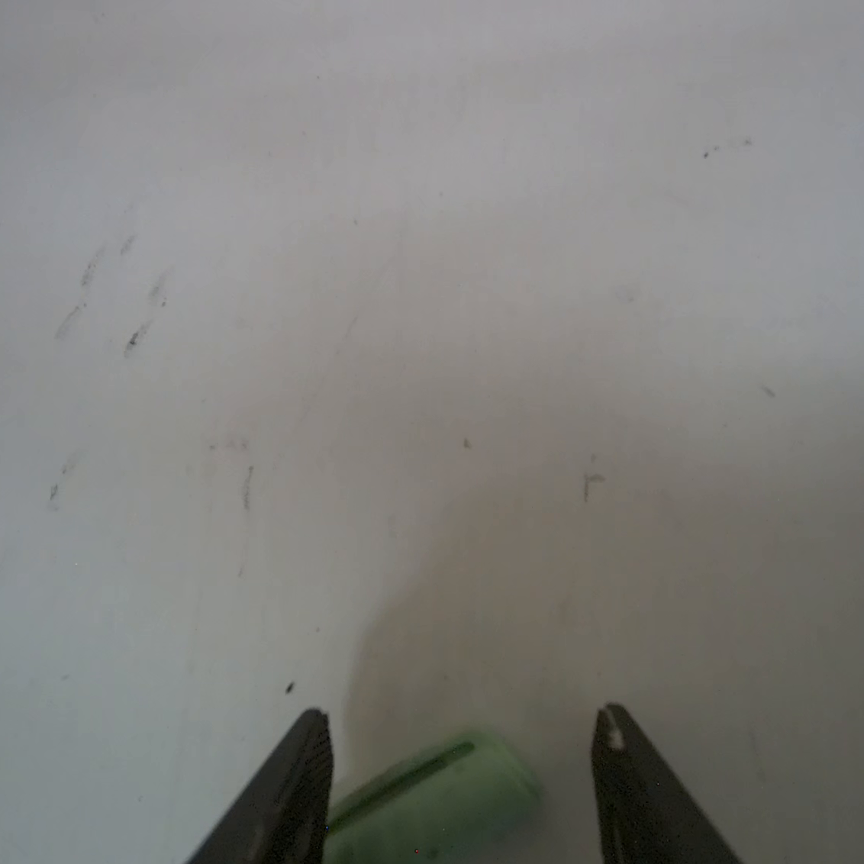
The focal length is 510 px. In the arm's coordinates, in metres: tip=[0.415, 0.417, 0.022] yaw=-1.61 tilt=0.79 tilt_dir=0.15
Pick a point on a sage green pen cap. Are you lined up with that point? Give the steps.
Sage green pen cap: at (423, 817)
Where the gripper would land if lowered vertically: (465, 734)
Error right in the picture: about -0.008 m
Error up in the picture: about -0.012 m
Picture right, in the arm's axes = (cos(yaw), sin(yaw)) = (cos(-1.61), sin(-1.61)) = (-0.039, -0.999)
Picture up, in the arm's axes = (-sin(yaw), cos(yaw)) = (0.999, -0.039)
Move = error right * picture right + error up * picture up = -0.008 * (-0.039, -0.999) + (-0.012) * (0.999, -0.039) = (-0.012, 0.008) m
Goal = tip + move = (0.415, 0.417) + (-0.012, 0.008) = (0.403, 0.425) m
Length of the move = sqrt((-0.012)^2 + 0.008^2) = 0.014 m
Lined up (within 0.02 m)? 0.014 < 0.02, so yes
